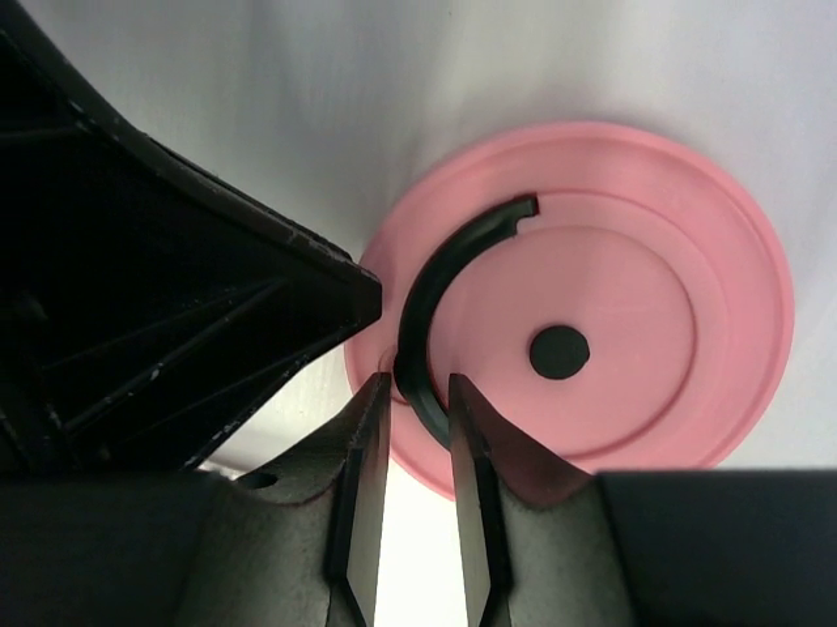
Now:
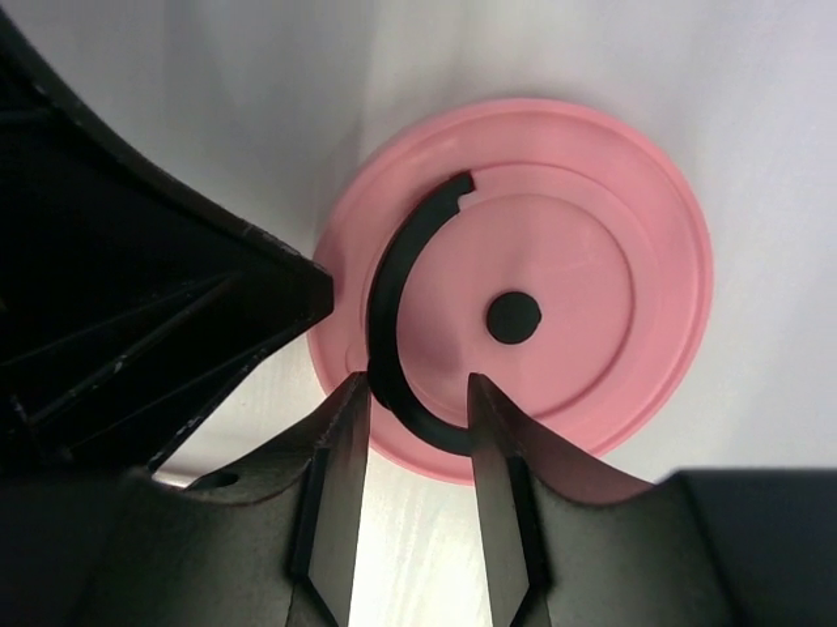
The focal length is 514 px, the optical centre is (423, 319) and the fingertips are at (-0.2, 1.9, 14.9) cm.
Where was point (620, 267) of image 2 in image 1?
[684, 314]
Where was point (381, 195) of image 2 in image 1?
[436, 207]
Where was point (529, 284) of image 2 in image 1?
[580, 319]
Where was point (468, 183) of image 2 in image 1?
[532, 206]
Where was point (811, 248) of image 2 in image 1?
out of view
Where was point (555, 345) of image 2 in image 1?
[601, 386]
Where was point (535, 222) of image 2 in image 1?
[597, 257]
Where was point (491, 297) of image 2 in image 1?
[537, 328]
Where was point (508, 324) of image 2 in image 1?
[552, 358]
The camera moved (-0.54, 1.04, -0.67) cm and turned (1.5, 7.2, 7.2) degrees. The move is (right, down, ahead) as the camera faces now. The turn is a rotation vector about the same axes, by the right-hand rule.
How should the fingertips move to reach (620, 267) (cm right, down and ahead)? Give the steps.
In image 1: (684, 314)
Lens distortion: small
With the camera's turn undone = (684, 314) rotated by (-1.5, -7.2, -7.2) degrees = (606, 300)
Disparity in y = 300 − 267 = 33 px
Pixels from centre = 300 − 319 = -19 px
Depth = (focal length × move down − pixels from centre × move ahead) / disparity = (514 × 1.04 − (-19) × (-0.67)) / 33 = (534.56 − 12.73) / 33 = 521.83 / 33 = 15.8 cm
Right of the camera = (x − centre x) × depth / focal length = (620 − 423) × 15.8 / 514 = 6.1 cm
Down from the camera = (y − centre y) × depth / focal length = (267 − 319) × 15.8 / 514 = -1.6 cm
Offset = (right, down, depth) − fingertips = (6.1, -1.6, 15.8) − (-0.2, 1.9, 14.9) = (6.3, -3.5, 0.9) cm
Between the fingers? no
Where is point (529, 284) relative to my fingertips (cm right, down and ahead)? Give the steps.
In image 1: (580, 319)
Lens distortion: small
With the camera's turn undone = (580, 319) rotated by (-1.5, -7.2, -7.2) degrees = (511, 317)
Disparity in y = 317 − 284 = 33 px
Pixels from centre = 317 − 319 = -2 px
Depth = (focal length × move down − pixels from centre × move ahead) / disparity = (514 × 1.04 − (-2) × (-0.67)) / 33 = (534.56 − 1.34) / 33 = 533.22 / 33 = 16.2 cm
Right of the camera = (x − centre x) × depth / focal length = (529 − 423) × 16.2 / 514 = 3.3 cm
Down from the camera = (y − centre y) × depth / focal length = (284 − 319) × 16.2 / 514 = -1.1 cm
Offset = (right, down, depth) − fingertips = (3.3, -1.1, 16.2) − (-0.2, 1.9, 14.9) = (3.5, -3.0, 1.3) cm
Between the fingers? no
